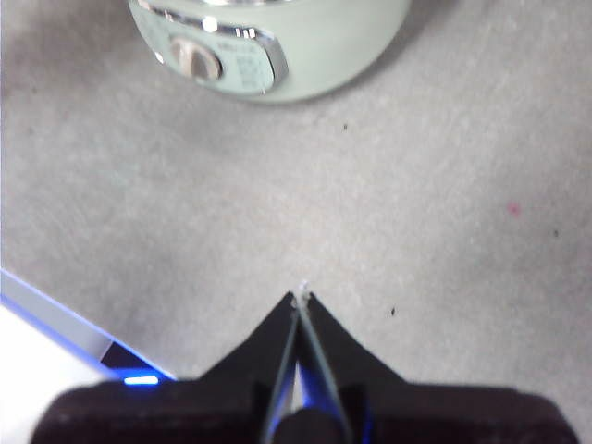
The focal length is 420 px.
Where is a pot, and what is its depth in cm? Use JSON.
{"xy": [324, 46], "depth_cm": 30.3}
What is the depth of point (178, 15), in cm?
27.3
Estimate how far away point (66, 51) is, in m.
0.413
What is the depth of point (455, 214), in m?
0.353
